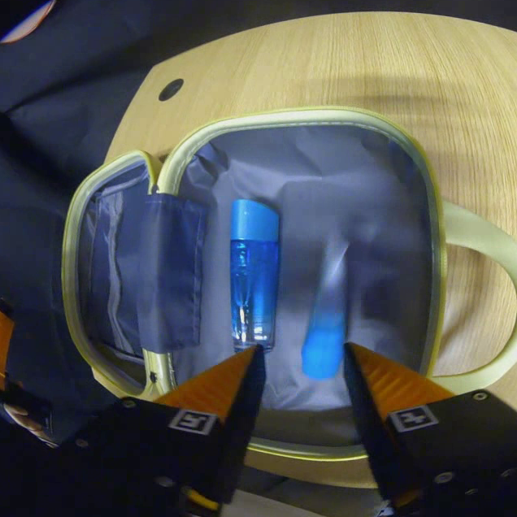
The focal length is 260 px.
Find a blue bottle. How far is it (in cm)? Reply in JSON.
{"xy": [254, 273], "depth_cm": 20.6}
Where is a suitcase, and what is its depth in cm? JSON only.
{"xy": [296, 115], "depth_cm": 17.0}
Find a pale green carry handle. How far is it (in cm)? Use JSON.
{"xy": [506, 261], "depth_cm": 13.1}
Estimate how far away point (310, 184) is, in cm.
22.1
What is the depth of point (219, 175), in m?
0.239
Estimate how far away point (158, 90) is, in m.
0.365
